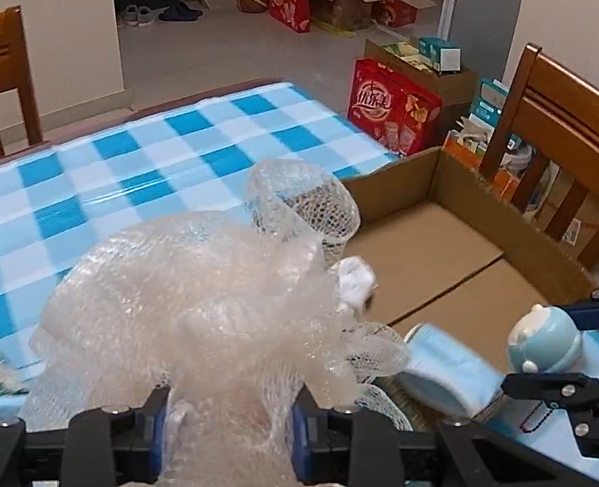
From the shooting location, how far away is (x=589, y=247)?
0.74 m

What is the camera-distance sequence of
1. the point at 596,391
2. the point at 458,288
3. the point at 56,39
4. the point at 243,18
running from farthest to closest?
the point at 243,18 → the point at 56,39 → the point at 458,288 → the point at 596,391

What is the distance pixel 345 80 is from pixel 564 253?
7.631 feet

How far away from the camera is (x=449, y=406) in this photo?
0.35 metres

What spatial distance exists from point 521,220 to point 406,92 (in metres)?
1.48

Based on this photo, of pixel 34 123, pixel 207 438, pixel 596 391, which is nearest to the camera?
pixel 207 438

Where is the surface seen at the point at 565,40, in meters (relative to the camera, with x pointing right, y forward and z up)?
(0.997, 1.563, 0.742)

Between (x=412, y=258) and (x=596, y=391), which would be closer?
(x=596, y=391)

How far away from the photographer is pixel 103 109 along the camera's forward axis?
2188 millimetres

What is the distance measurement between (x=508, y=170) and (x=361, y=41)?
1.78 meters

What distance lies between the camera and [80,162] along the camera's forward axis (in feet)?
2.00

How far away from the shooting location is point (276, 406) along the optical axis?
0.13m

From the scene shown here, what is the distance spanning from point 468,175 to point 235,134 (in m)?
0.32

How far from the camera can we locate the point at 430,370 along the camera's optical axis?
369mm

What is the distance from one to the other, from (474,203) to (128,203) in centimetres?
39.6

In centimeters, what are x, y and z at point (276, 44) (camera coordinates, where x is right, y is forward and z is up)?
(-11.9, 293.9, 122.6)

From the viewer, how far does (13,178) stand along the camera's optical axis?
22.79 inches

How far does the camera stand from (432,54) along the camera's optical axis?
6.256 feet

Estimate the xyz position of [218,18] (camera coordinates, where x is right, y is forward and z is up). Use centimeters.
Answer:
(-52.9, 326.9, 158.7)

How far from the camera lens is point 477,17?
206.2 centimetres

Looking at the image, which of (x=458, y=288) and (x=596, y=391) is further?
(x=458, y=288)

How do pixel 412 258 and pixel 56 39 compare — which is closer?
pixel 412 258

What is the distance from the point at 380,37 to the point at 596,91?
2770mm
